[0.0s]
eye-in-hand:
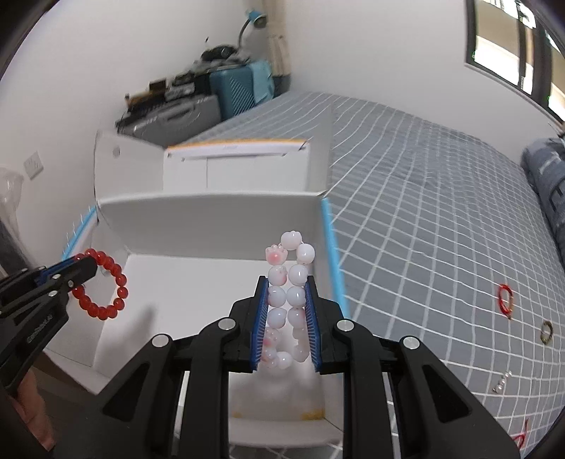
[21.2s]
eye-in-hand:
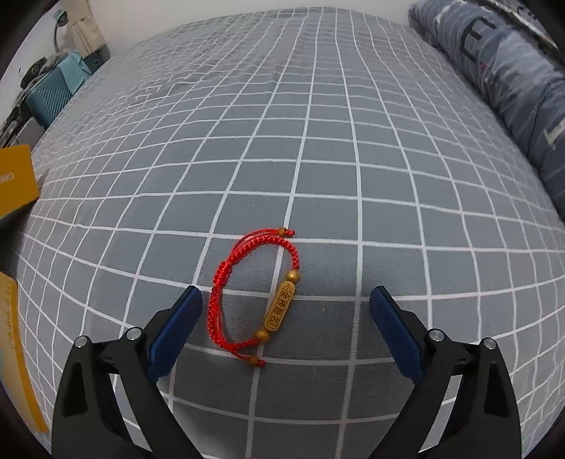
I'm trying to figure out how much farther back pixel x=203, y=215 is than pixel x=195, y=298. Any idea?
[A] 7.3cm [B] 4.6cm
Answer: [B]
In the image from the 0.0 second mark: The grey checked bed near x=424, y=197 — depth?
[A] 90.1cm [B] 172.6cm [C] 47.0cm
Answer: [C]
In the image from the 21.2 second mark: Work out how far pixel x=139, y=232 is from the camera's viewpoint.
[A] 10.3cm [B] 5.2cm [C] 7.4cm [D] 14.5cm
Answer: [D]
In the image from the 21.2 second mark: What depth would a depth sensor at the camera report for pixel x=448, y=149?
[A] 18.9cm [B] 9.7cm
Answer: [A]
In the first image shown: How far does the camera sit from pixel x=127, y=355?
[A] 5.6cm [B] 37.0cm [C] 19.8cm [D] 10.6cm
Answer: [C]
